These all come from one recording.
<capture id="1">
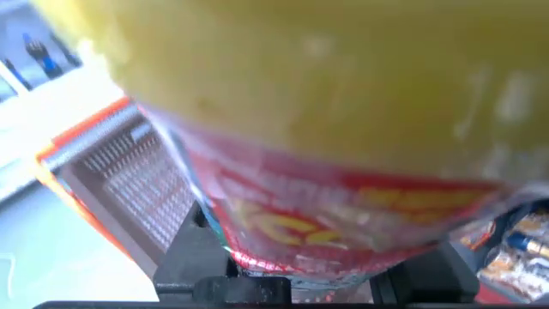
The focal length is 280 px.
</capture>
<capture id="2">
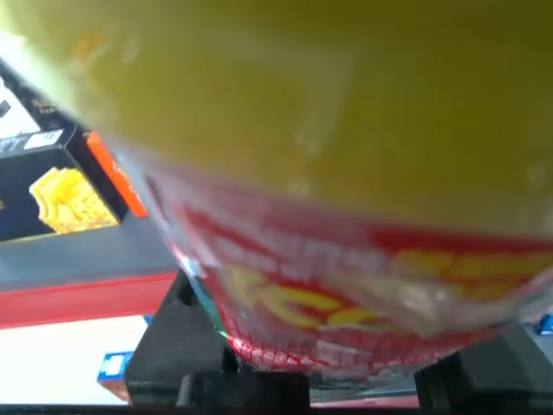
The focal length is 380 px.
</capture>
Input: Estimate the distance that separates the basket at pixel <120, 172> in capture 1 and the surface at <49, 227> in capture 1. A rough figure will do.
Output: 1.1 m
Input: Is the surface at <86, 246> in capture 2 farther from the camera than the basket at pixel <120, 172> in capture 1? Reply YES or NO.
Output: NO
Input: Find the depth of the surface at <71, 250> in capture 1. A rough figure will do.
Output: 1.2 m
